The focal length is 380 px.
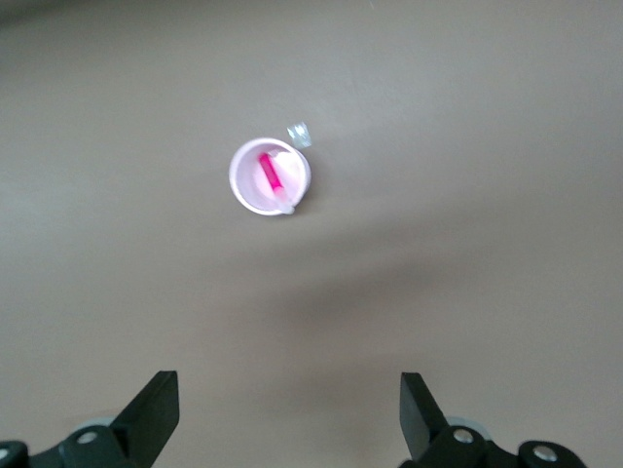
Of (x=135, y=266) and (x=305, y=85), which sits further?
(x=135, y=266)

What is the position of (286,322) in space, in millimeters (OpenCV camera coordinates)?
(-43, 129, 582)

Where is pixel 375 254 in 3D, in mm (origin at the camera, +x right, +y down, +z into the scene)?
(89, 24, 551)

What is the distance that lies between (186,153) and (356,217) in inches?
10.32

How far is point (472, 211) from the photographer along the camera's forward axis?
1.734ft

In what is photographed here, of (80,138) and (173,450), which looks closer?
(80,138)

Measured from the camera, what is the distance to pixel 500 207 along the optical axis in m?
0.53

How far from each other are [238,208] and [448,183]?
30.0 centimetres

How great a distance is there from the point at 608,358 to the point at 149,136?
0.75 meters

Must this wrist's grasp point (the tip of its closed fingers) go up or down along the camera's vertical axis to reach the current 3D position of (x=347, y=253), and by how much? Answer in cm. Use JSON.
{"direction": "up", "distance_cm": 3.9}

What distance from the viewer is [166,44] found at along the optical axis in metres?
0.52

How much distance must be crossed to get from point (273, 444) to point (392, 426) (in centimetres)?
20.1

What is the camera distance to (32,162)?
1.844 ft

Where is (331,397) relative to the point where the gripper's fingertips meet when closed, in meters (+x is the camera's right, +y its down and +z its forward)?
(0.037, 0.192, 0.437)

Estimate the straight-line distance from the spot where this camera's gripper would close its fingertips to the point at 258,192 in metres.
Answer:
0.39

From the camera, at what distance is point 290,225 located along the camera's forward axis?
552mm

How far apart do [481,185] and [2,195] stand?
71.4 cm

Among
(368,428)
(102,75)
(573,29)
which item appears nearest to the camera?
(573,29)

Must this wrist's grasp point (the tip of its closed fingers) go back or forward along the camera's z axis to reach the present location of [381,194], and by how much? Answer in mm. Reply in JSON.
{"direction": "forward", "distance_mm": 369}

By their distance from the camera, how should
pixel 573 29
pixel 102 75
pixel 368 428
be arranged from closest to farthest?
1. pixel 573 29
2. pixel 102 75
3. pixel 368 428

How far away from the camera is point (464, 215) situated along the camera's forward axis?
53.1 cm

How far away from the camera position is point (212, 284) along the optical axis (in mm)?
579

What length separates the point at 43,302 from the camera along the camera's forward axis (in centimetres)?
60.7

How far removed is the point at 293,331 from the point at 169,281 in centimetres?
20.7

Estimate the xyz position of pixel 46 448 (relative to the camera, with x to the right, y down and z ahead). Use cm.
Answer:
(-47.4, 37.0, 66.3)

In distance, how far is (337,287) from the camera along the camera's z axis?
0.56 meters
